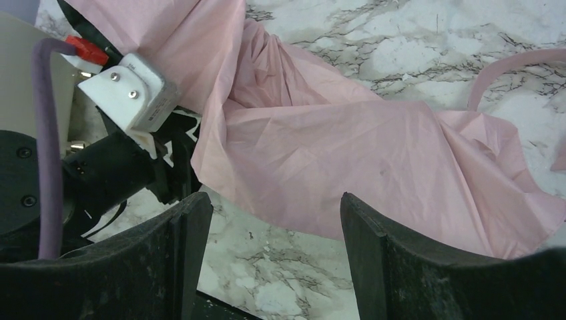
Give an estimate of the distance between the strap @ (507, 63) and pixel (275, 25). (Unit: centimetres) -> 26.4 centimetres
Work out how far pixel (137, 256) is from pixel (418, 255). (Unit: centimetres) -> 7.2 centimetres
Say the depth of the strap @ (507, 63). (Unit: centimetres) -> 27.7 centimetres
